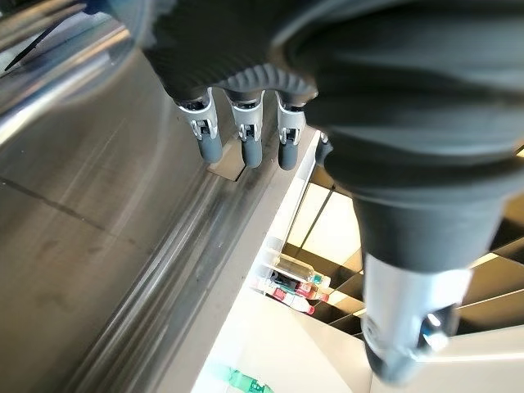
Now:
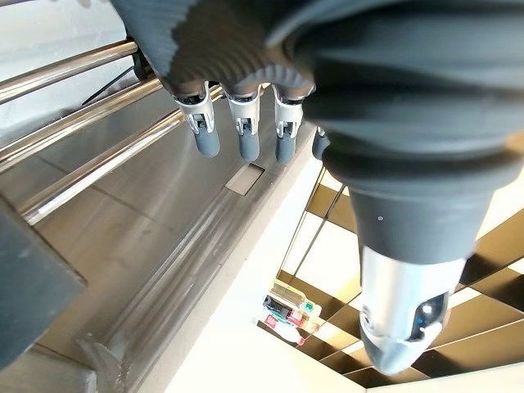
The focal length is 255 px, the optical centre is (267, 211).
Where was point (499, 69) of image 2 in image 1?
on the gripper
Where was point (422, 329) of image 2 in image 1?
on the gripper
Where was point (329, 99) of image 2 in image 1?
on the gripper
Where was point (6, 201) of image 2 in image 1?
out of view
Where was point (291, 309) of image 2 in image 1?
[299, 282]
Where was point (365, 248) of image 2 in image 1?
on the gripper
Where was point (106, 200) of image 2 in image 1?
[40, 207]
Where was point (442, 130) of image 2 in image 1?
on the gripper
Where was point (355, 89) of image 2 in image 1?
on the gripper
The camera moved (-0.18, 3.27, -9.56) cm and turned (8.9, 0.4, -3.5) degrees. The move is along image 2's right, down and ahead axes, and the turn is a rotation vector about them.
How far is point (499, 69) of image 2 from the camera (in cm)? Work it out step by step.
Same point in image 1: it moves with the camera, so can't triangulate
Depth ≈ 4.5 cm
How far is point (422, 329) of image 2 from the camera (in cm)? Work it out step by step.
Same point in image 1: it moves with the camera, so can't triangulate
Depth ≈ 8.0 cm
